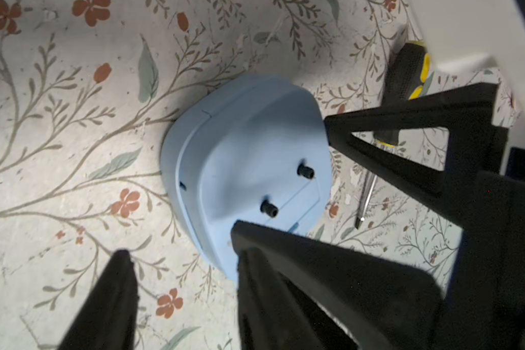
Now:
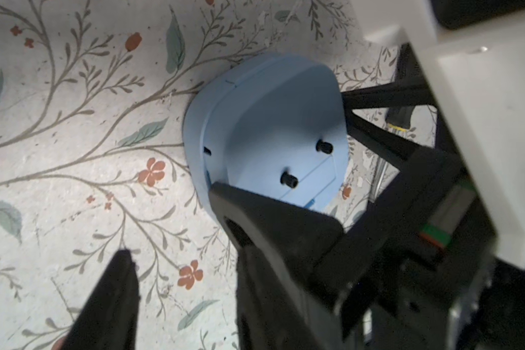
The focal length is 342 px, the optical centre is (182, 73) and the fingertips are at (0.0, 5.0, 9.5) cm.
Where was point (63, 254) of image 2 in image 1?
[32, 292]
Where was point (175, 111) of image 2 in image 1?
[149, 140]
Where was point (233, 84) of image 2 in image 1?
[209, 113]
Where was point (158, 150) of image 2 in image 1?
[131, 181]
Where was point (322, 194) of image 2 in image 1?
[307, 216]
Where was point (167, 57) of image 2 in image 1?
[139, 86]
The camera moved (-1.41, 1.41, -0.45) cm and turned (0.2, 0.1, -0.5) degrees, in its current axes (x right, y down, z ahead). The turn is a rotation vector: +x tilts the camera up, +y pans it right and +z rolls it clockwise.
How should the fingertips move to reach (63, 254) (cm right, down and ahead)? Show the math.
Match in image 1: (32, 292)
Lens distortion: small, but non-square pixels can throw off triangulation
Depth by eye ~ 16.2 cm
Right of the camera ~ -5.6 cm
Down from the camera ~ 8.1 cm
From the fingertips = (right, down, depth) - fingertips = (-5.6, 8.1, 16.2) - (0.0, 5.0, 9.5) = (-5.6, 3.1, 6.7) cm
If I closed now, would that point be between the fingertips? no
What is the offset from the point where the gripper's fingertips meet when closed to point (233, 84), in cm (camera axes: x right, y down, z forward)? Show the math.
Match in image 1: (209, 113)
Lens distortion: small
Without the rotation = (209, 113) rotated by (-0.2, -0.1, 0.5) degrees = (208, 114)
Shift in y = 114 - 84 = 30 px
Pixels from centre = 114 - 73 = 41 px
Depth = (focal length * move down - pixels from centre * move ahead) / shift = (342 * 1.41 - 41 * (-0.45)) / 30 = (482.22 - (-18.45)) / 30 = 500.67 / 30 = 16.7 cm
Right of the camera = (x - centre x) * depth / focal length = (233 - 182) * 16.7 / 342 = 2.5 cm
Down from the camera = (y - centre y) * depth / focal length = (84 - 73) * 16.7 / 342 = 0.5 cm
From the fingertips = (right, down, depth) - fingertips = (2.5, 0.5, 16.7) - (0.0, 5.0, 9.5) = (2.5, -4.5, 7.2) cm
If I closed now, would that point be between the fingertips? no
